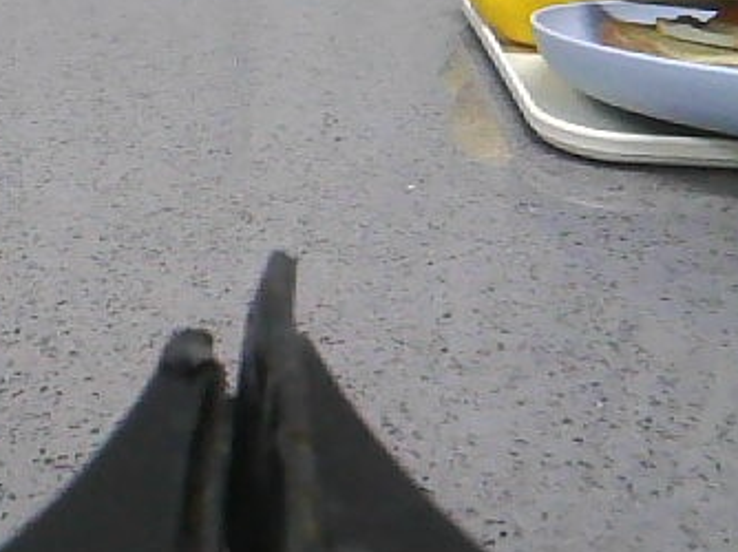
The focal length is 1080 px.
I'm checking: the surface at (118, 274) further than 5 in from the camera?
yes
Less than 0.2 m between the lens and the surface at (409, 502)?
yes
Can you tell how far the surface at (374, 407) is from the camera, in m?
about 0.283 m
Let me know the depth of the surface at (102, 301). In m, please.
about 0.317 m
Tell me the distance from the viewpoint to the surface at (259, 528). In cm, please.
about 9.4 cm
